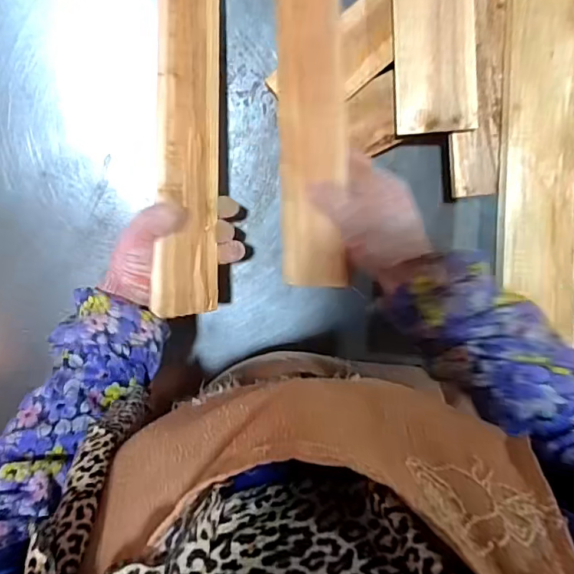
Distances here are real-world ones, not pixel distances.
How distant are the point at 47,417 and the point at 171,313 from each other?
5.14 inches

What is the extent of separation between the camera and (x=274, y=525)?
23.0 cm

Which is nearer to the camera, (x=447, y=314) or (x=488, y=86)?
(x=447, y=314)

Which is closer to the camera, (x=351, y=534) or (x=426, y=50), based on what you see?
(x=351, y=534)

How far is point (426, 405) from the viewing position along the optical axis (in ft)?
1.032

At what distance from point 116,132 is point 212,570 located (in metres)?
0.474

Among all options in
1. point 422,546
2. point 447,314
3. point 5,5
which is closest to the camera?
point 422,546

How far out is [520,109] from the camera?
491 mm

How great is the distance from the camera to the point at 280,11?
1.520 ft

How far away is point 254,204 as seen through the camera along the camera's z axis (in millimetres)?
572

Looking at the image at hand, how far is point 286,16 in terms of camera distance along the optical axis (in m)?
0.460

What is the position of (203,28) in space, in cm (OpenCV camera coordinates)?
(-8.6, -26.9, 44.2)

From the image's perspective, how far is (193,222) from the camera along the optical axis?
0.454 metres

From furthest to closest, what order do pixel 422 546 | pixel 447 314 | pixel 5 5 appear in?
pixel 5 5, pixel 447 314, pixel 422 546

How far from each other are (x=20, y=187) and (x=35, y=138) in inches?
2.45

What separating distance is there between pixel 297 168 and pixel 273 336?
0.759ft

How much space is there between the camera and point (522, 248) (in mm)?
515

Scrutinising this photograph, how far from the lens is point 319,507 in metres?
0.238

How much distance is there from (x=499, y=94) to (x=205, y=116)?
0.312m

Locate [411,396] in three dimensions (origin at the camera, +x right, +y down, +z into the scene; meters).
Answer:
(0.074, 0.063, 0.320)

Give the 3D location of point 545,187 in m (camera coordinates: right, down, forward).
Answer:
(0.263, -0.109, 0.509)

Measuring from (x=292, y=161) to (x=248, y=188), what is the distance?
0.101 meters

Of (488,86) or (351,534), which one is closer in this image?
(351,534)
